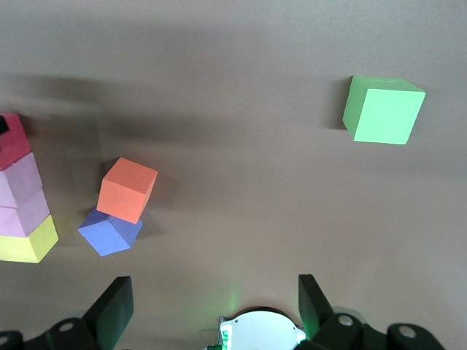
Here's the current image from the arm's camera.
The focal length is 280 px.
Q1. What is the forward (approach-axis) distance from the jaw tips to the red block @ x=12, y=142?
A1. About 242 mm.

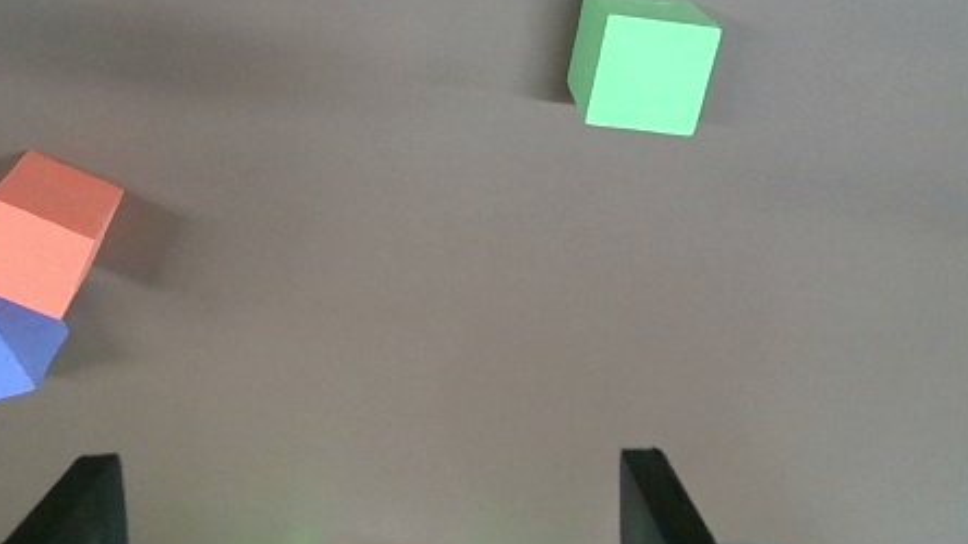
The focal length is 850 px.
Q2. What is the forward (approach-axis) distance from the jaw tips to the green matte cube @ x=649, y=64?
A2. About 281 mm.

